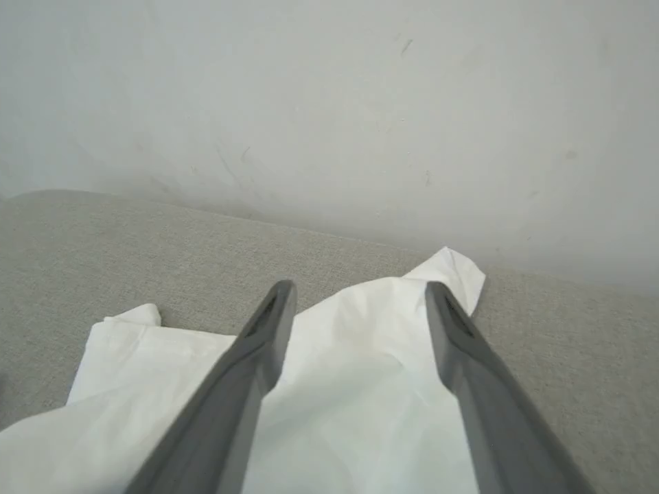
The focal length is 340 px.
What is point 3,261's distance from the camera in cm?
34.5

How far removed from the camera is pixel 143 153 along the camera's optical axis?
1.633 ft

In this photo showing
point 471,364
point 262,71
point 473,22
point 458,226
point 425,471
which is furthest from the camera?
point 458,226

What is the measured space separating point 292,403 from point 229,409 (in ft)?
0.464

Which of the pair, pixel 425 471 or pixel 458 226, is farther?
pixel 458 226

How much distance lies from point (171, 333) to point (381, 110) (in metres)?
0.256

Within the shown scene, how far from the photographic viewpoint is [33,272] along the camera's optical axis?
1.062 feet

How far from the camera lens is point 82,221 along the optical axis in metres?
0.384

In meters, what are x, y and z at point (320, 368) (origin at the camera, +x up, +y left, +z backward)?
(-0.074, 0.005, -0.206)

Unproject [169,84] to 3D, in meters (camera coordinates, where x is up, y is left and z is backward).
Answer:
(0.178, 0.174, -0.384)

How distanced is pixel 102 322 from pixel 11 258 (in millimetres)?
172

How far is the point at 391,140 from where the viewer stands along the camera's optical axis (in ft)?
1.100

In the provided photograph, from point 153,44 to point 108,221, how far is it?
0.188 meters

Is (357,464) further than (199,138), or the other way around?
(199,138)

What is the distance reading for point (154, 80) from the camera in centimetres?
38.8

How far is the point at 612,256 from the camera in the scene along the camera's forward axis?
33.7 cm

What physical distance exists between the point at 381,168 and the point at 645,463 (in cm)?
31.0

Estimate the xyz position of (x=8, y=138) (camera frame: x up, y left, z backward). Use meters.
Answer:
(0.184, 0.540, -0.597)

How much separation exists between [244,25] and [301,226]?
0.836 ft

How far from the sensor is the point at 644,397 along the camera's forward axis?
0.185 metres

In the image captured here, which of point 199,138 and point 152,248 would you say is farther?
point 199,138

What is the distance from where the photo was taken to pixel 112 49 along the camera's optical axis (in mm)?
376

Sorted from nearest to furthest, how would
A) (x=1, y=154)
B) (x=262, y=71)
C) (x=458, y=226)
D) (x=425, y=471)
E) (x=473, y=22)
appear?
(x=425, y=471), (x=473, y=22), (x=262, y=71), (x=458, y=226), (x=1, y=154)
